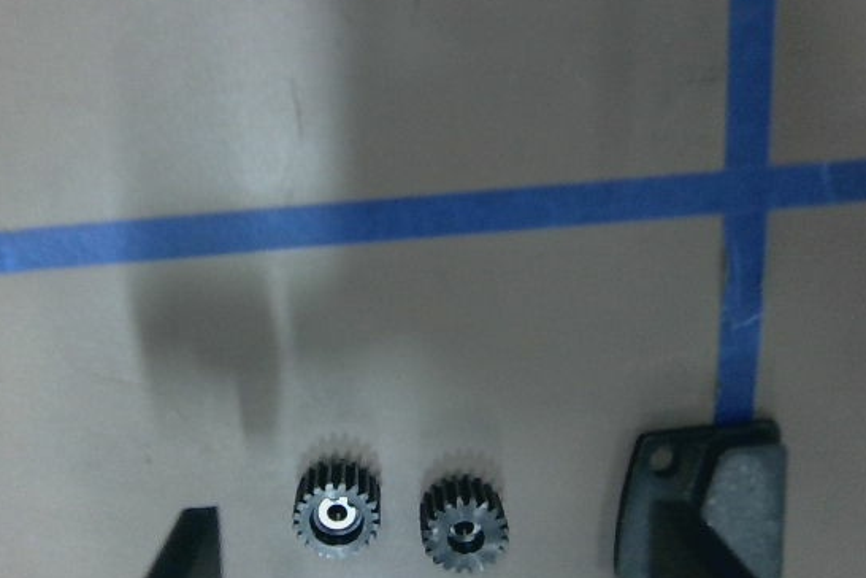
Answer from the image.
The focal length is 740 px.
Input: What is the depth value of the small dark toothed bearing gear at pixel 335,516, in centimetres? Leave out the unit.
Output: 18.5
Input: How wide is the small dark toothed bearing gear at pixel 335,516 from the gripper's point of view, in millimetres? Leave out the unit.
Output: 21
